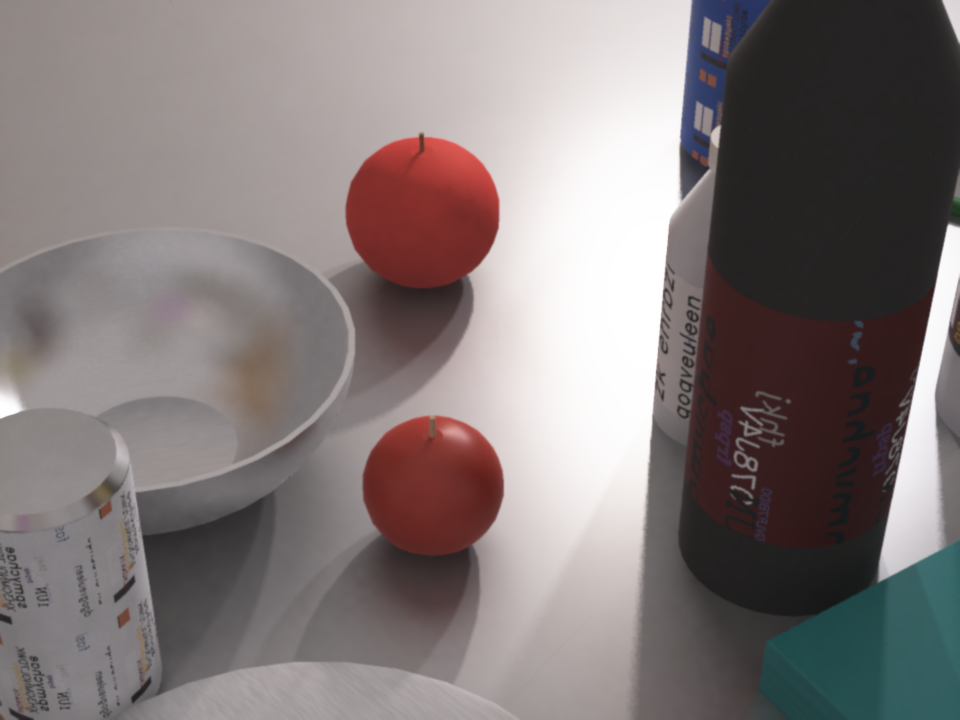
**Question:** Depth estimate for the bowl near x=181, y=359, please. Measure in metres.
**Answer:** 0.862 m

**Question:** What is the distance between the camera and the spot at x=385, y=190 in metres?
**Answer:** 0.883 m

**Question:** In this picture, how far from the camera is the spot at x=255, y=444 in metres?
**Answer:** 0.820 m

